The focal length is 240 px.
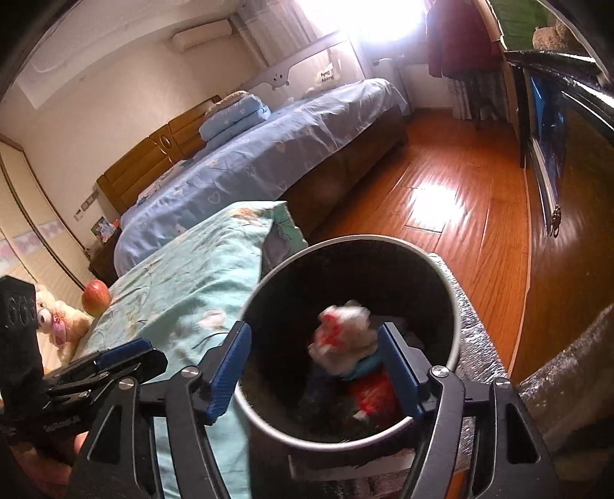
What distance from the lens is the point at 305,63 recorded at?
57.23 inches

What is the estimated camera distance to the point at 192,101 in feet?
6.894

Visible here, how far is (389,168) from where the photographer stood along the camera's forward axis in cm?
127.6

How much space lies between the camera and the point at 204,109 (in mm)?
2215

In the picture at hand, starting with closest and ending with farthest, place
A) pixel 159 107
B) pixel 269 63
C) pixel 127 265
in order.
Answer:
pixel 127 265 < pixel 159 107 < pixel 269 63

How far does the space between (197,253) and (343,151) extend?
90.8cm

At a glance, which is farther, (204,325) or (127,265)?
(127,265)

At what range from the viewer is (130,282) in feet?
1.387

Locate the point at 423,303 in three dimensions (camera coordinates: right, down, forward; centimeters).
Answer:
(11.3, 4.1, 22.0)

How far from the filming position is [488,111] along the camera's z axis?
1.268 m

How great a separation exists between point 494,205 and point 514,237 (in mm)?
208

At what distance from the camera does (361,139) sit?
3.565 ft

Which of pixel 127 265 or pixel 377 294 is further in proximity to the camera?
pixel 127 265

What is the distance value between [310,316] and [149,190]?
2.309 meters

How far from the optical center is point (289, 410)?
7.82 inches

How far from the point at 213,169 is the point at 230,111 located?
115.8cm

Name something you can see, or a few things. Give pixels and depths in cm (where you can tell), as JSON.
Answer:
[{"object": "round bin", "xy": [344, 239], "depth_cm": 25.0}, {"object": "teal floral bedspread", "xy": [184, 285], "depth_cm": 29.2}, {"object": "blue-sheeted bed", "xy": [269, 154], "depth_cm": 75.0}, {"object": "silver mat", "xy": [475, 345], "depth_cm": 31.5}, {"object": "plush toy", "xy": [58, 318]}, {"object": "red apple", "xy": [96, 297]}]

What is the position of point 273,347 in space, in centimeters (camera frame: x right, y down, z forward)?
(-4.2, 9.3, 24.8)
